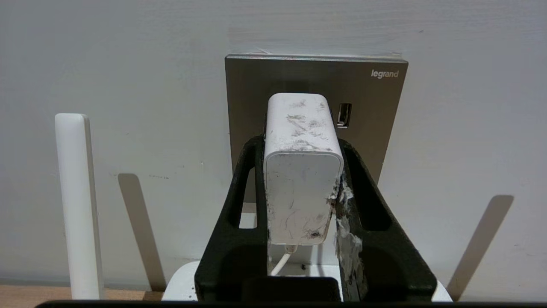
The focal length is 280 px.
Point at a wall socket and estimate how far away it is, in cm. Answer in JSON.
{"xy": [372, 98], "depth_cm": 14.7}
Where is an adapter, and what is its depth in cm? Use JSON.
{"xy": [301, 170], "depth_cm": 10.1}
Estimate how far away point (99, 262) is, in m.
0.142
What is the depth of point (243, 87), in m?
0.144
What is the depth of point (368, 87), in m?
0.143
